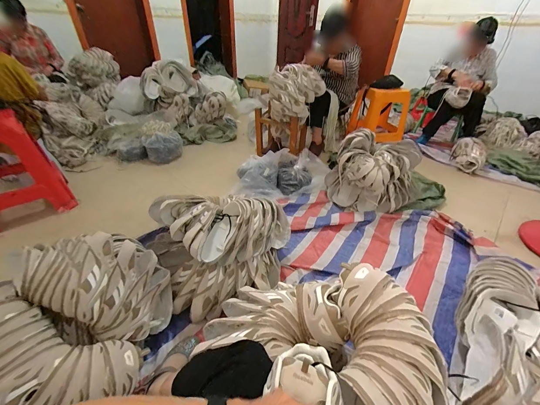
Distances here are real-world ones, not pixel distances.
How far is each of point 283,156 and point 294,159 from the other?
0.079 meters

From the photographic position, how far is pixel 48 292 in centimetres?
66.5

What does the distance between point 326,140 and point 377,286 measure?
1.472 metres

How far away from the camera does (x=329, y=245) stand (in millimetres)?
1129

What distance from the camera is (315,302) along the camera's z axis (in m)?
0.568

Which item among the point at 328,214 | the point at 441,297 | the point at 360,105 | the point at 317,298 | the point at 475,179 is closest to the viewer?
the point at 317,298

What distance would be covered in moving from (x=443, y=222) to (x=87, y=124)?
2625 millimetres

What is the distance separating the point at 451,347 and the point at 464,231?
572 millimetres

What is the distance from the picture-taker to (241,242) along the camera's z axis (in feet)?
2.807

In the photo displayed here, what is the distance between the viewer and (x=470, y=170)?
1638 millimetres

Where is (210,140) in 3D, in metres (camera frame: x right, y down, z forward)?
(-0.498, -0.520, 2.053)

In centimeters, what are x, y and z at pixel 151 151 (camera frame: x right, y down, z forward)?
(-82.0, -35.2, 168.7)

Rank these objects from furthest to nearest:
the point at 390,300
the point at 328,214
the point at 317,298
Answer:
the point at 328,214 → the point at 317,298 → the point at 390,300

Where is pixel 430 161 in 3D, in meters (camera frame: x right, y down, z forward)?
(1.208, -0.311, 1.834)

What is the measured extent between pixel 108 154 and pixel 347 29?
6.087 feet

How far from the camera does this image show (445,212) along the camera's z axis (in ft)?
4.399

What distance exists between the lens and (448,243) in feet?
3.755

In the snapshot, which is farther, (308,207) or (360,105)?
(360,105)

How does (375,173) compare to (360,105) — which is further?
(360,105)

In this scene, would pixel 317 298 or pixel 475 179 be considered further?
pixel 475 179

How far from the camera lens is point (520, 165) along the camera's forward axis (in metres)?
1.617

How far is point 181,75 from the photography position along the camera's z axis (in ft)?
6.986

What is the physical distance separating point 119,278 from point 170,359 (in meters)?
0.278
